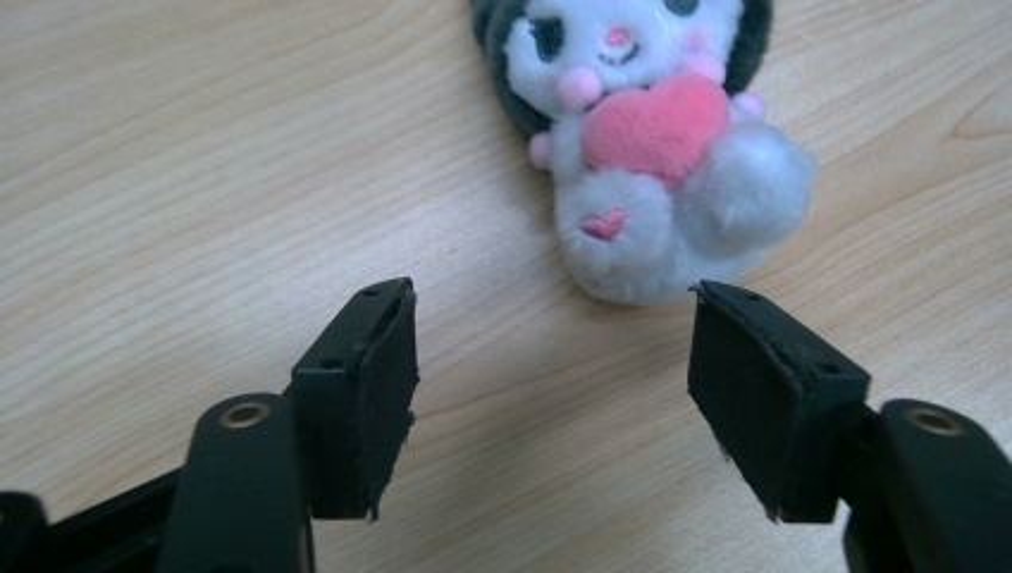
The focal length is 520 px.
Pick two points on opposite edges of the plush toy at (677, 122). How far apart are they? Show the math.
True size ~ 5.8 cm
Opposite edges: (532, 161), (760, 100)
Size in the image = sqrt((760 - 532)**2 + (161 - 100)**2) = 236 px
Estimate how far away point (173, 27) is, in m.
0.182
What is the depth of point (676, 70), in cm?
11.8
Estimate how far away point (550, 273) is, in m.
0.149
